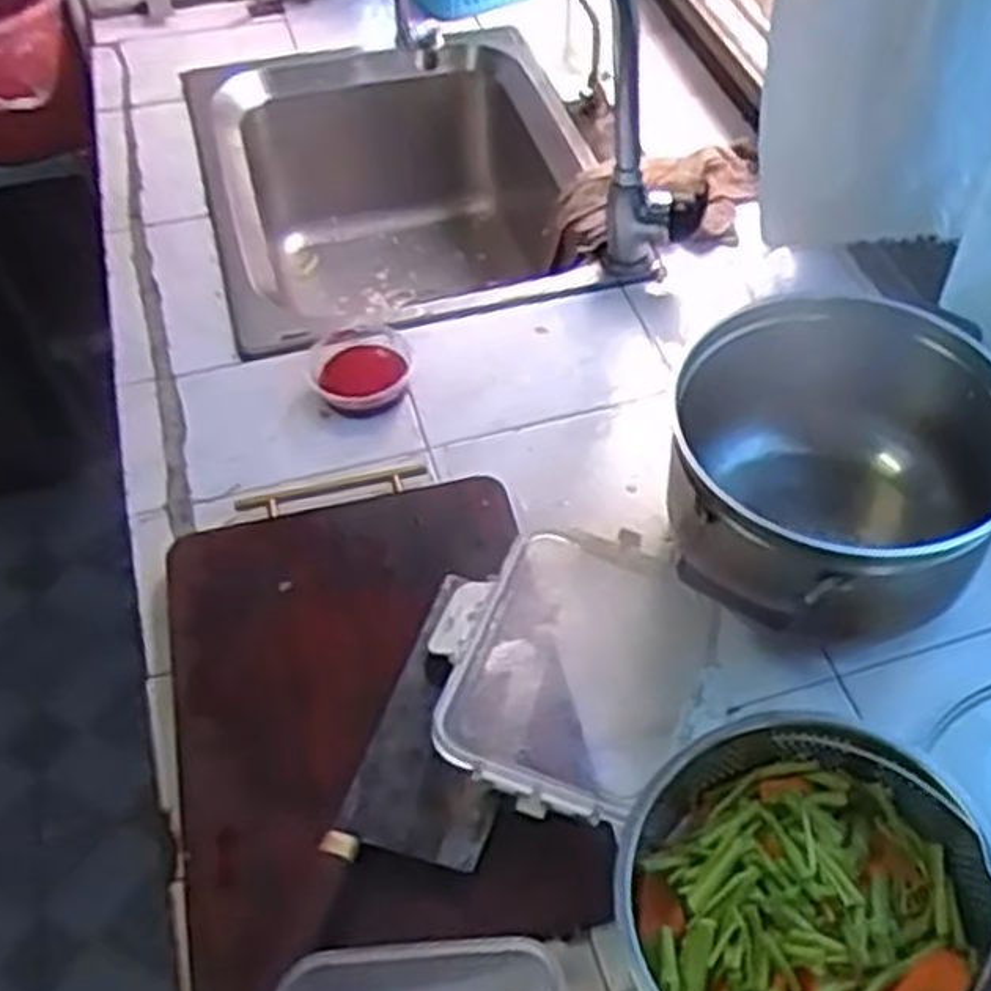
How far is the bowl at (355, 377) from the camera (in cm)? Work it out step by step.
Edge pixels: (310, 372), (411, 372)
Real size: about 8.5 cm
Apparent size = 411 - 310 = 101 px
Focal length: about 1120 px
Distance from the camera = focal length * real size / apparent size = 1120 * 8.5 / 101 = 94.3 cm
